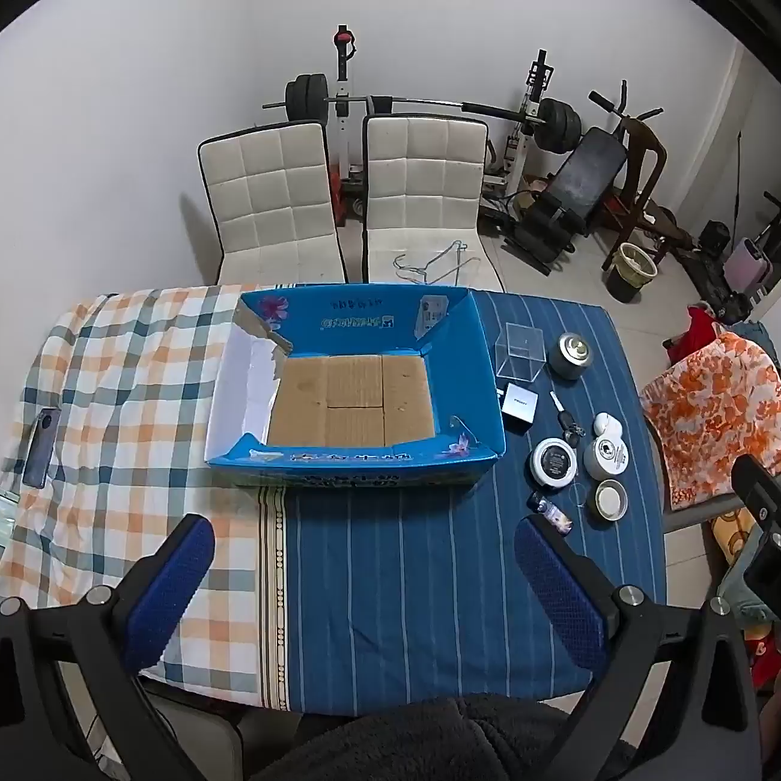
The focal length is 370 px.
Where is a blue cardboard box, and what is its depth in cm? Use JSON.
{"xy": [435, 324], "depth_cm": 54.1}
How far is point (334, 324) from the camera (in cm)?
54.6
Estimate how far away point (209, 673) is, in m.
0.374
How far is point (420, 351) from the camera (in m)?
0.575
